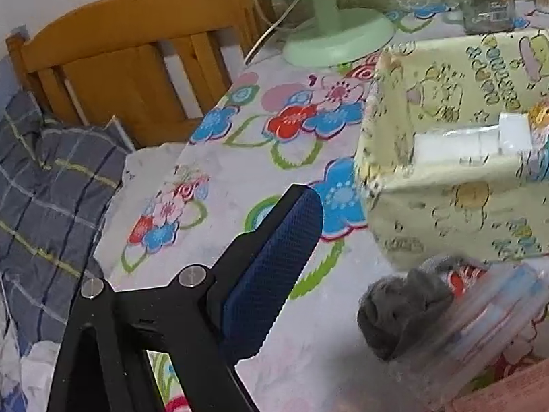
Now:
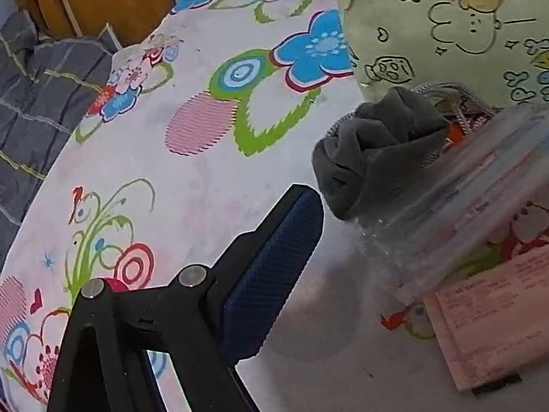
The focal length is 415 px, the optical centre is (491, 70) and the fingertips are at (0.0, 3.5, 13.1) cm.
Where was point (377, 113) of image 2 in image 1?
[403, 291]
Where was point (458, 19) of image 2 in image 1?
[455, 215]
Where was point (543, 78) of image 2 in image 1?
[523, 242]
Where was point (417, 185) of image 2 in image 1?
[434, 332]
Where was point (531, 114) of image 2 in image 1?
[513, 273]
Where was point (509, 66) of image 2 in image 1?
[495, 238]
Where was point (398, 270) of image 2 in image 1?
[425, 391]
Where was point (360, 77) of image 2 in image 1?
[380, 245]
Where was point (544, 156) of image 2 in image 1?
[524, 306]
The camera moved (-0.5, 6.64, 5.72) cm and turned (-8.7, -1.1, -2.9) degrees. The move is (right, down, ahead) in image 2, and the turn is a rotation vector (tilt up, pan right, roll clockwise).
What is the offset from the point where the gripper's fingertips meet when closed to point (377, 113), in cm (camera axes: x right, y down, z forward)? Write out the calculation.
Same point in image 1: (403, 291)
Lens distortion: too large to triangulate
Estimated depth ≈ 14.9 cm
Right of the camera = (x − centre x) × depth / focal length = (377 − 491) × 14.9 / 415 = -4.1 cm
Down from the camera = (y − centre y) × depth / focal length = (113 − 70) × 14.9 / 415 = 1.5 cm
Offset = (right, down, depth) − fingertips = (-4.1, 1.5, 14.9) − (0.0, 3.5, 13.1) = (-4.1, -2.0, 1.8) cm
Would the fingertips close on that exact spot? no
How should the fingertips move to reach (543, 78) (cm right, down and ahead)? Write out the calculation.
Same point in image 1: (523, 242)
Lens distortion: too large to triangulate
Estimated depth ≈ 20.0 cm
Right of the camera = (x − centre x) × depth / focal length = (543 − 491) × 20.0 / 415 = 2.5 cm
Down from the camera = (y − centre y) × depth / focal length = (78 − 70) × 20.0 / 415 = 0.4 cm
Offset = (right, down, depth) − fingertips = (2.5, 0.4, 20.0) − (0.0, 3.5, 13.1) = (2.5, -3.1, 6.9) cm
Would the fingertips close on that exact spot? no
